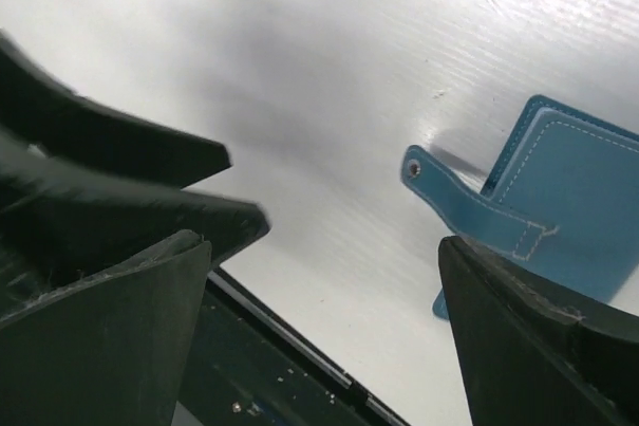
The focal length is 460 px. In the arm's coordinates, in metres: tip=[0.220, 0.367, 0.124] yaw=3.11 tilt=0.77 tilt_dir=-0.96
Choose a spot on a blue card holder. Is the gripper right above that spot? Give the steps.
Blue card holder: at (588, 188)
Going straight down, the gripper lands at: (415, 179)
Gap right in the picture ≈ 0.075 m
Gap up in the picture ≈ 0.002 m
Picture right, in the arm's axes = (cos(yaw), sin(yaw)) = (cos(3.11), sin(3.11)) = (-1.000, 0.032)
Picture up, in the arm's axes = (-sin(yaw), cos(yaw)) = (-0.032, -1.000)
Move = gap right × picture right + gap up × picture up = 0.075 × (-1.000, 0.032) + 0.002 × (-0.032, -1.000) = (-0.075, 0.000) m
Target = tip + move = (0.220, 0.367) + (-0.075, 0.000) = (0.145, 0.367) m
Length of the move = √((-0.075)² + 0.000²) = 0.075 m
Lined up (within 0.02 m)? 0.075 ≥ 0.02, so no
